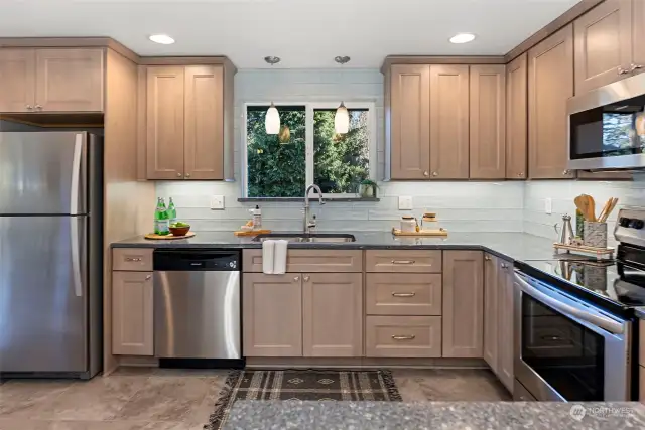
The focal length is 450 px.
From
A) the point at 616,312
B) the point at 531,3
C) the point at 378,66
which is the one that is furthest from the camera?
the point at 378,66

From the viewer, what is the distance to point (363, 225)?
377 centimetres

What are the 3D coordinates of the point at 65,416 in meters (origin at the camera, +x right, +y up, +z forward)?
(-1.42, -1.11, 2.49)

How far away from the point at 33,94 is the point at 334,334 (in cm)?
258

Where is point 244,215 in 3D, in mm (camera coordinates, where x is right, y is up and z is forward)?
(-656, 0, 3787)

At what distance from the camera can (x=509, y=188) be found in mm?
3719

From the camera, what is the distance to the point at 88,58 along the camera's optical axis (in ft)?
9.82

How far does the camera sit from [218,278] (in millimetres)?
3031

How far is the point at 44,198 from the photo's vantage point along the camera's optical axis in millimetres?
2852

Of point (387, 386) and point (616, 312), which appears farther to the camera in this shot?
point (387, 386)

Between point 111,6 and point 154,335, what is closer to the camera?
point 111,6

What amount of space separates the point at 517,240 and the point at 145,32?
2895 millimetres

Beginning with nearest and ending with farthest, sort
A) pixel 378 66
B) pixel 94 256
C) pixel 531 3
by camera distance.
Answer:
1. pixel 531 3
2. pixel 94 256
3. pixel 378 66

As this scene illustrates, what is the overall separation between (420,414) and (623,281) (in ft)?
5.36

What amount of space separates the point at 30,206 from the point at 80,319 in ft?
2.57

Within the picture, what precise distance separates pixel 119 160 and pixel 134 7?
1069 mm

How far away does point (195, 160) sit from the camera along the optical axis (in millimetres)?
3443

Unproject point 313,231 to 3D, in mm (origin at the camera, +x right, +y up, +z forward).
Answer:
(-70, -131, 3666)

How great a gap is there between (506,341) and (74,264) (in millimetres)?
2702

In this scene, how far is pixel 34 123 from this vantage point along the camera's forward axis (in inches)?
134

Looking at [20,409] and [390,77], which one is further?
[390,77]

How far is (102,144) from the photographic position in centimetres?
302

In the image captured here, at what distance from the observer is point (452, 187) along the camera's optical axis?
3.73 meters
